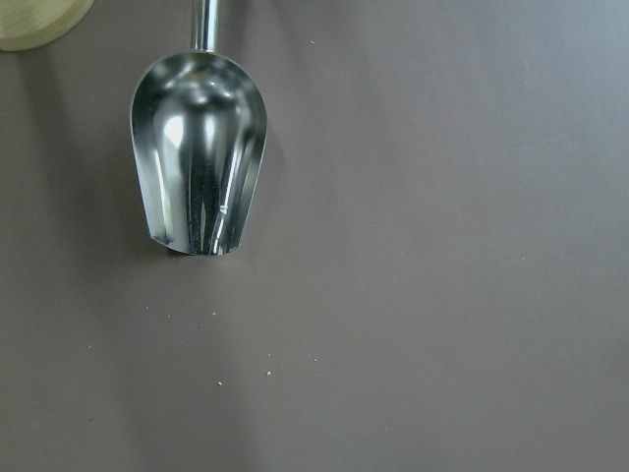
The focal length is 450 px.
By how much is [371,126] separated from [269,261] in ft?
0.445

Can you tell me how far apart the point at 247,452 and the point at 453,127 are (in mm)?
309

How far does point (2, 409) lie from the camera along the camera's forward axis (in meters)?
0.360

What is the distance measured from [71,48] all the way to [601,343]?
0.489 metres

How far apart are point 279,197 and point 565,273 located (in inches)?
9.42

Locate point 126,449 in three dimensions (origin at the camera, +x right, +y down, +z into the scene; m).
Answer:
(-0.151, 0.172, 0.361)

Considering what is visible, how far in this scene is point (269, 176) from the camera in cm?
36.5

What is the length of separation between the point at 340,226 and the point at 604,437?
275 millimetres

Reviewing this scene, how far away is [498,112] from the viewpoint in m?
0.367

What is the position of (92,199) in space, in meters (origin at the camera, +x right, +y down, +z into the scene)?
(-0.177, -0.028, 0.362)

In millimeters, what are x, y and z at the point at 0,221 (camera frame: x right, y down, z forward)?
(-251, -10, 360)

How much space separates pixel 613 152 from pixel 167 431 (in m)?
0.424

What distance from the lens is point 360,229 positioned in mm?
364

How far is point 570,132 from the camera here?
0.368 metres

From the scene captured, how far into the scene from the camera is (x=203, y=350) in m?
0.362

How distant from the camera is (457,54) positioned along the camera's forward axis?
1.202ft

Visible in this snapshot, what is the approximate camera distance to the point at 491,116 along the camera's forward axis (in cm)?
36.7

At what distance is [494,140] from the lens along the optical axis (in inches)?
14.43
